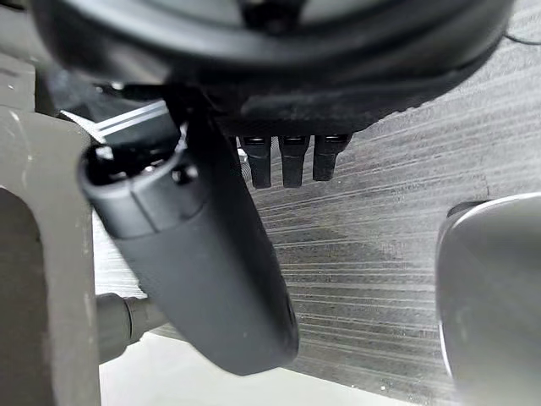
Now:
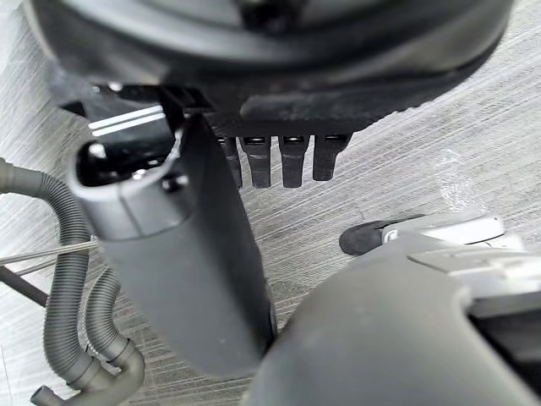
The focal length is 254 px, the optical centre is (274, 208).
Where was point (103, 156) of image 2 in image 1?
on the gripper
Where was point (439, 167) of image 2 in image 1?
out of view
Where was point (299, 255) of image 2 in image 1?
[390, 220]
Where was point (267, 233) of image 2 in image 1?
[357, 189]
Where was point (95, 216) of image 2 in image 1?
on the gripper
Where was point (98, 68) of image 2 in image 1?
on the gripper
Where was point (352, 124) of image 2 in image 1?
on the gripper
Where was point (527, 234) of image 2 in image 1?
out of view
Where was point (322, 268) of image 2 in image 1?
[415, 239]
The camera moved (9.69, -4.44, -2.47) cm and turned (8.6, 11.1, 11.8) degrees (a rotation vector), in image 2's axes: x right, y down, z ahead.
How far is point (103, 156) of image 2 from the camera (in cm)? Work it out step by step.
Match in image 1: it moves with the camera, so can't triangulate
Estimated depth ≈ 5.3 cm
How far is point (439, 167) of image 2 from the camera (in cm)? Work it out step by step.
Match in image 1: out of view, so can't triangulate
Estimated depth ≈ 51.5 cm
